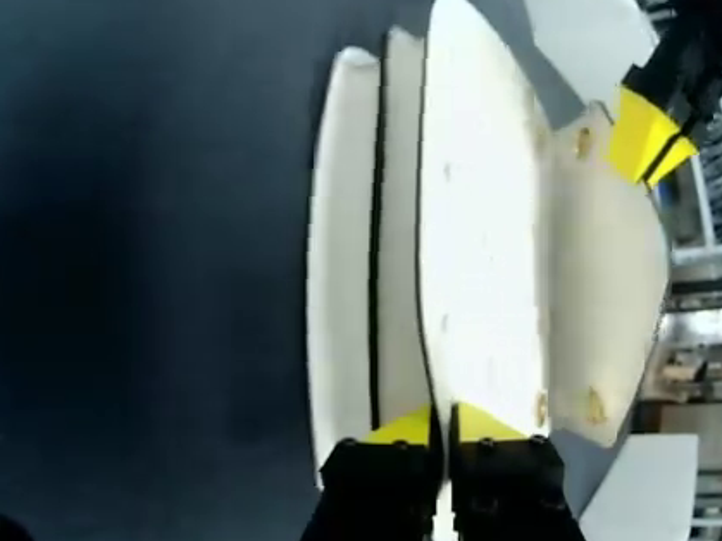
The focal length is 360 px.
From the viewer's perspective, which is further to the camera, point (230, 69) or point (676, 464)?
point (676, 464)

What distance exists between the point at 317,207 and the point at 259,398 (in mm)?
74

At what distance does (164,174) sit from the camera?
0.355 ft

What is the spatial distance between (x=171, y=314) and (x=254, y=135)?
0.071 metres

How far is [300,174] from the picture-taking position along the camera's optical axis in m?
0.143

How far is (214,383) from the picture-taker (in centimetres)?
11.3

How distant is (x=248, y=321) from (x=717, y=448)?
476.9 cm

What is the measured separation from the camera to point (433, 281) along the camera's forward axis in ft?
0.344

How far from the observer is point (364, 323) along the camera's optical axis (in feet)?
0.442

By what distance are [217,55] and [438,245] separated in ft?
0.373

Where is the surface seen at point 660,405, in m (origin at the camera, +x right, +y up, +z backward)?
(3.397, -1.655, -2.999)

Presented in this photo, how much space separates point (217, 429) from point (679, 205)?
3113 millimetres

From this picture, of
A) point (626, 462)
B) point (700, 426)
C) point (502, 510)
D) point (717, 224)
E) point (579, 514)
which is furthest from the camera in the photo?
point (700, 426)

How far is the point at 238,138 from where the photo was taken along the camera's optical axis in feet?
0.415

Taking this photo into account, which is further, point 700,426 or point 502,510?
point 700,426

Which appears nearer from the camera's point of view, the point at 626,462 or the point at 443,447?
the point at 443,447

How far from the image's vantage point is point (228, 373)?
117 millimetres

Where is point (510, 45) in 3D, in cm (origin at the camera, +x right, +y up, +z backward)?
(13.9, 23.0, -29.7)

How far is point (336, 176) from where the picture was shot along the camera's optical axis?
0.472ft

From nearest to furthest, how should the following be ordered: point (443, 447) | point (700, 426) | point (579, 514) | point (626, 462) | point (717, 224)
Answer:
point (443, 447)
point (579, 514)
point (626, 462)
point (717, 224)
point (700, 426)

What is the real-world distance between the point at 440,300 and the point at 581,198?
4.27 inches

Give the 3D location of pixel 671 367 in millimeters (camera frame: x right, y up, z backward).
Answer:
(3470, -1173, -2969)

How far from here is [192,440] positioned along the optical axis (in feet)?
0.341
